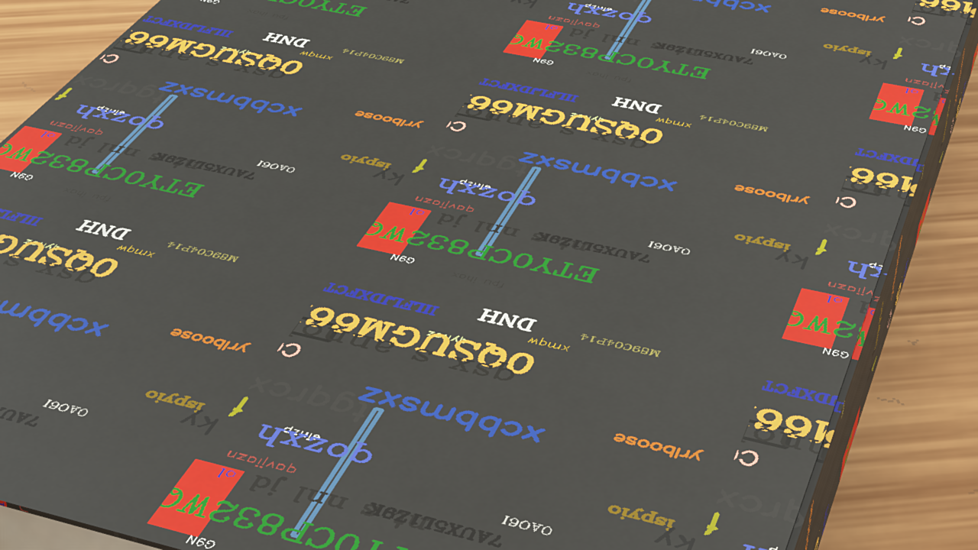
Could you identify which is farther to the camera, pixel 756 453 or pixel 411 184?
pixel 411 184

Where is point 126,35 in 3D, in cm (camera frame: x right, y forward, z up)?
(-7.2, 37.5, 4.8)

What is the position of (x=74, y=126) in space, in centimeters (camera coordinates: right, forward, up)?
(-7.6, 34.6, 2.7)

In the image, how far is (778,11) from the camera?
1.265ft

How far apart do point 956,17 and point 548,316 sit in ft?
0.441

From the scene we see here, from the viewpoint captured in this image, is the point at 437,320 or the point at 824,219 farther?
the point at 824,219

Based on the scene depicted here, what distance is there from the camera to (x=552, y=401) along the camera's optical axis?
0.282 meters

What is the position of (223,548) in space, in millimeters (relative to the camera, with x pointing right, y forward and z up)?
(-36, 255, -37)

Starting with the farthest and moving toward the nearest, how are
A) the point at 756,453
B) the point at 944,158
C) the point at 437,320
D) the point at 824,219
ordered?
the point at 944,158
the point at 824,219
the point at 437,320
the point at 756,453

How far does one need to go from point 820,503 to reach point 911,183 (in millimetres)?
78

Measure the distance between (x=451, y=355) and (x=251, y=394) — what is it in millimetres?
31

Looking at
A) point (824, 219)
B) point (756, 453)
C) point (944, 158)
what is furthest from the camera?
point (944, 158)

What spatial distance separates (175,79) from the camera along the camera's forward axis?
0.361 meters

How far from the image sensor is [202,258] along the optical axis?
0.312 m

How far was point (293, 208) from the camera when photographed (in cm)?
32.4

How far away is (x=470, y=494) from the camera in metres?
0.265

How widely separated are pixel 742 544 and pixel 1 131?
0.675 ft

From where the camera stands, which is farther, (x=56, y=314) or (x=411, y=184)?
(x=411, y=184)

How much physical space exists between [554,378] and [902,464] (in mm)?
65

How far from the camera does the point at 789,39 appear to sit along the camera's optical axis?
37.6 cm

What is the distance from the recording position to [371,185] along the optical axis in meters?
0.330

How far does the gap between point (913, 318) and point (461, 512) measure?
0.387ft

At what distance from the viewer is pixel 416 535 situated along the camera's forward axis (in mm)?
258
